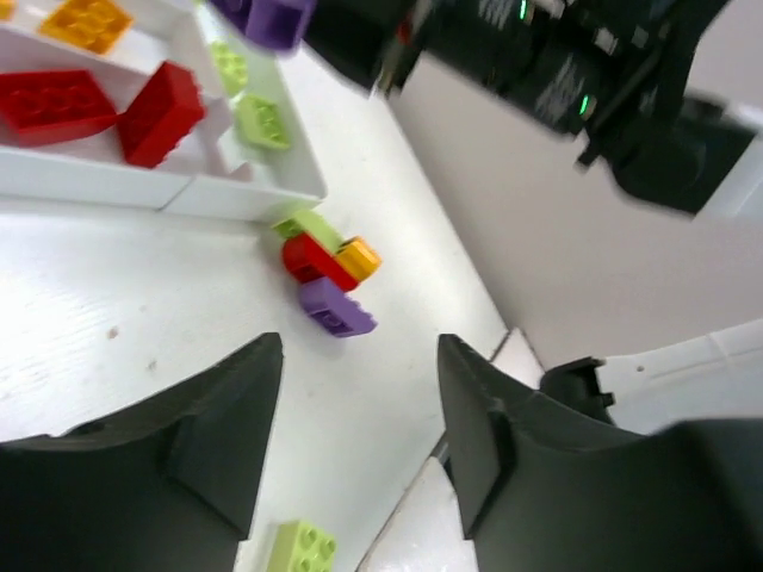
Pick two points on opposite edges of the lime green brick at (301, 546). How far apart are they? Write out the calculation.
Actual span ≈ 3.7 cm
Edges: (274, 546), (335, 546)
Span in pixels = 335 - 274 = 61 px
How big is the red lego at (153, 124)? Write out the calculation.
Actual span ≈ 6.7 cm
Edges: (125, 160), (193, 77)
Span in pixels = √((193 - 125)² + (160 - 77)²) = 107 px
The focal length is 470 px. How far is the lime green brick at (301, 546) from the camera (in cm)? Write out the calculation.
Distance from the camera = focal length × actual span / span in pixels = 470 × 3.7 / 61 = 28.5 cm
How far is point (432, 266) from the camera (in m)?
0.616
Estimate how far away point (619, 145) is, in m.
0.265
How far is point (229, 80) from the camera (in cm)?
39.7
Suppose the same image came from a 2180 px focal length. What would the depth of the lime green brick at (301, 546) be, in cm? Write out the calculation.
Distance from the camera = focal length × actual span / span in pixels = 2180 × 3.7 / 61 = 132.2 cm
